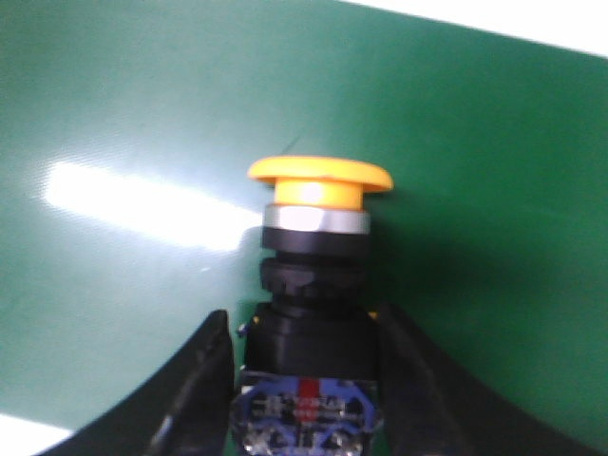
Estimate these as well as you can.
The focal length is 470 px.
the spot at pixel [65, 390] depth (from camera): 143 mm
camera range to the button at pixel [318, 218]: 111 mm
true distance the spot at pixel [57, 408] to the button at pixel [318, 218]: 102 mm
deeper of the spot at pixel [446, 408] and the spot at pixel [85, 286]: the spot at pixel [85, 286]
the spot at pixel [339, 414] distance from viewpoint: 106 mm
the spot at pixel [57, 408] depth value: 143 mm
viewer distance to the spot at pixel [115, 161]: 147 mm
